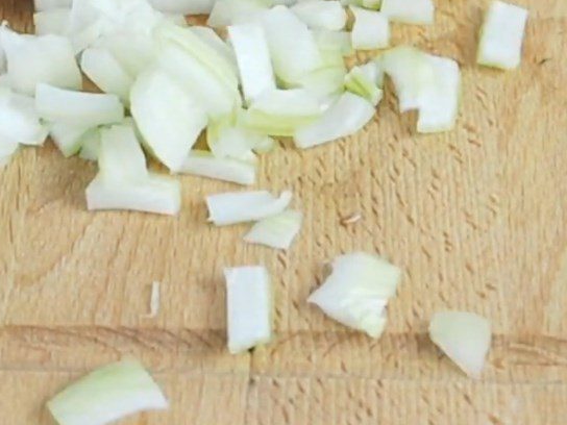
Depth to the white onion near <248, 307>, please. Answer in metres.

0.355 meters.

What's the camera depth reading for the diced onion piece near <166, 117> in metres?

0.378 meters.

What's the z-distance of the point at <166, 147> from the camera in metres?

0.376 meters.

